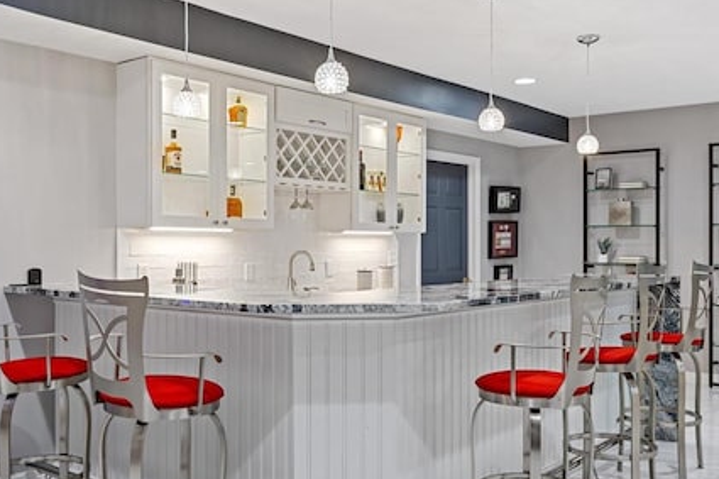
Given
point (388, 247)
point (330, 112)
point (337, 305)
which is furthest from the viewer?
point (388, 247)

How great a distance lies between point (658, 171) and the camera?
7.14 m

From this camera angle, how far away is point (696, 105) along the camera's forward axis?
6.96 metres

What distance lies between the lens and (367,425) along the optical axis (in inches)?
114

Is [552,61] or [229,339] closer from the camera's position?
[229,339]

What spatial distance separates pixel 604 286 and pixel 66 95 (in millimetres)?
3044

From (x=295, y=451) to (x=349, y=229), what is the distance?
2948 millimetres

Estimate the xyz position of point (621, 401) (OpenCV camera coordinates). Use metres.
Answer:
(1.46, 0.91, 4.16)

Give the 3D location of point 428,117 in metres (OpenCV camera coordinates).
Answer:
(0.56, -0.99, 6.13)

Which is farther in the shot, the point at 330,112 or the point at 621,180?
the point at 621,180

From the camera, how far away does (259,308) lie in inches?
111

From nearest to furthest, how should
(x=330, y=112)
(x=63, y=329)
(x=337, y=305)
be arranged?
1. (x=337, y=305)
2. (x=63, y=329)
3. (x=330, y=112)

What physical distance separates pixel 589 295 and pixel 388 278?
3669 millimetres

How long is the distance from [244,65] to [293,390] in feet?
7.60

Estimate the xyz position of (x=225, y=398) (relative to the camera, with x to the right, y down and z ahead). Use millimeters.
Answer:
(-554, 659, 3080)

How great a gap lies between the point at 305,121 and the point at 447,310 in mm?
2542

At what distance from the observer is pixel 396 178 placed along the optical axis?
5985 millimetres

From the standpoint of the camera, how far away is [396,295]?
3.19 metres

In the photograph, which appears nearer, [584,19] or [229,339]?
[229,339]

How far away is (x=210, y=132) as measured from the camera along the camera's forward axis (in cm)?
454

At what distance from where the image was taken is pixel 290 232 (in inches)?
216

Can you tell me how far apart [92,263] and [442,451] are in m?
2.34

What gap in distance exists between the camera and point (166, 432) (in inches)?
132
